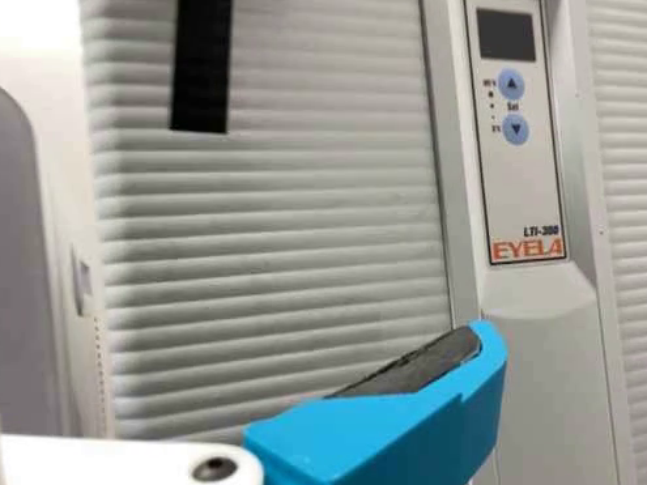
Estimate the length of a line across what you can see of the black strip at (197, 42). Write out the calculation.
Physical span ≈ 1.4 cm
Endpoints: (174, 41), (230, 44)
Span in the image = sqrt((230 - 174)^2 + (44 - 41)^2) = 56 px
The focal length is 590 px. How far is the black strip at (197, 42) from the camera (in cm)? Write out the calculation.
Distance = focal length * physical span / span in the image = 590 * 1.4 / 56 = 14.8 cm
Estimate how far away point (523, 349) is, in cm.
17.8
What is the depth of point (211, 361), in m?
0.15
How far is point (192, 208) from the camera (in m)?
0.15
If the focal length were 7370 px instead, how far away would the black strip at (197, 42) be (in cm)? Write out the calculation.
Distance = focal length * physical span / span in the image = 7370 * 1.4 / 56 = 184.2 cm
